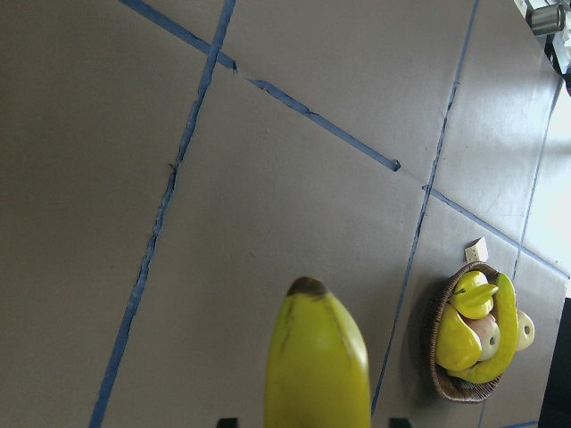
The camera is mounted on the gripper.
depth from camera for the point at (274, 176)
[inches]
17.0 inches
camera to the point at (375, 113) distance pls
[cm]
52.7 centimetres
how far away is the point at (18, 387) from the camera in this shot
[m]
0.299 metres
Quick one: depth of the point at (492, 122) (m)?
0.737 metres
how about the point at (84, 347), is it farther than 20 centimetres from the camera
yep
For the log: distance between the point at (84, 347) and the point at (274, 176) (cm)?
23.1 centimetres
